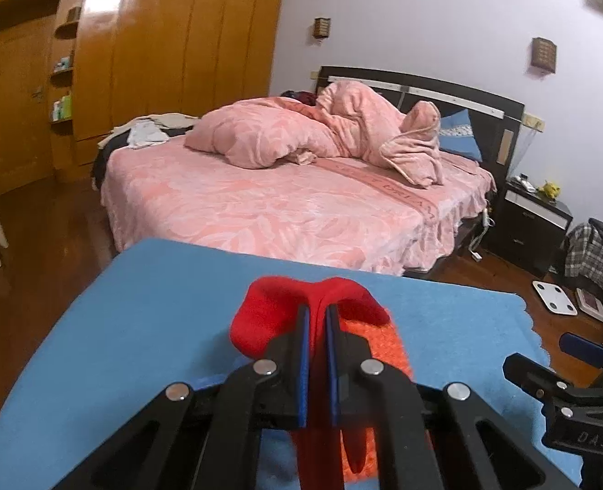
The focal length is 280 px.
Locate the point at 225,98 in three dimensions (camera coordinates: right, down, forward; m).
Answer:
(-0.891, -1.683, 2.835)

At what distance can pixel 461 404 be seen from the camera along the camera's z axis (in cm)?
5.7

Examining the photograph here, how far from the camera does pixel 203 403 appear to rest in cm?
6.7

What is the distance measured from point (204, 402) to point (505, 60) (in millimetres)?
2392

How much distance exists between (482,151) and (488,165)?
0.370 ft

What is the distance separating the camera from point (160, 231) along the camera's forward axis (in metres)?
0.54

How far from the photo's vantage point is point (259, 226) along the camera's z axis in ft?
1.78

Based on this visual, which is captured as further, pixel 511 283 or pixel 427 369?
pixel 511 283

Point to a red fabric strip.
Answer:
(269, 316)

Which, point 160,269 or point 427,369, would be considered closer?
point 427,369

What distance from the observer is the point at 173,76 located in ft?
7.41

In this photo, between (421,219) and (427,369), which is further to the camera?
(421,219)

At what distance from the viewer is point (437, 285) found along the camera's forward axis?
1.149 feet

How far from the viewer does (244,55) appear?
2.69 meters

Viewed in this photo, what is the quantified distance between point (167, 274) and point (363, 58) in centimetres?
265.8

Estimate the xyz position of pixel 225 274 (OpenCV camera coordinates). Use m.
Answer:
(-0.094, 0.036, 0.336)

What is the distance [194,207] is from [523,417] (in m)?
0.66

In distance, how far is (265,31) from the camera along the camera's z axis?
8.733ft
